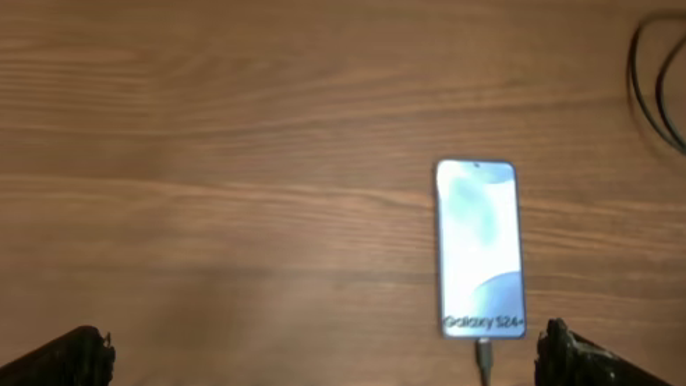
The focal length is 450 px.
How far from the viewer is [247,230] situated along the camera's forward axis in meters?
0.384

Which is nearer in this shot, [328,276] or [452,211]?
[328,276]

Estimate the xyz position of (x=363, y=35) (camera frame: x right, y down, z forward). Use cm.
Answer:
(1.9, -15.3, 43.9)

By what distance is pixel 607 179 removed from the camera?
44.6cm

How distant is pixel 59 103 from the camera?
0.383m

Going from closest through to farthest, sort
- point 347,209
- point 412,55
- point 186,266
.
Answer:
point 186,266, point 347,209, point 412,55

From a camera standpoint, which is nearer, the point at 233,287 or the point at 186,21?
the point at 233,287

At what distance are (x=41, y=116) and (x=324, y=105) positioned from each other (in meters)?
0.246

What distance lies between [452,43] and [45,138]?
38.4 cm

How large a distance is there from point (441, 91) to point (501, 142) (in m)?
0.075

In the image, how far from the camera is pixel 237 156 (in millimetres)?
396

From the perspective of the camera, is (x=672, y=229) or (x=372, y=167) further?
(x=672, y=229)

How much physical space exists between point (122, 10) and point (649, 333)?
0.568m

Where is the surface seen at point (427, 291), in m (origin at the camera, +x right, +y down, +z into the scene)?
(0.073, 0.086, 0.397)

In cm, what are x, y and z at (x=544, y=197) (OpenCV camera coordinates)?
(18.9, 0.4, 43.2)

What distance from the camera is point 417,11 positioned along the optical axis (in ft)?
1.487

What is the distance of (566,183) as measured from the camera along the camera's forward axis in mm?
438

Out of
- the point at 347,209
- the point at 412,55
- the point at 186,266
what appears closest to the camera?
the point at 186,266

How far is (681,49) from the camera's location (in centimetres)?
49.1

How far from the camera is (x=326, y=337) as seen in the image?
376 millimetres

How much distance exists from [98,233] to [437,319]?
29.4 centimetres

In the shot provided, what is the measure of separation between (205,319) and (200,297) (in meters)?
0.019

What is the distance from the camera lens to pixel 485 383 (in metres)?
0.386
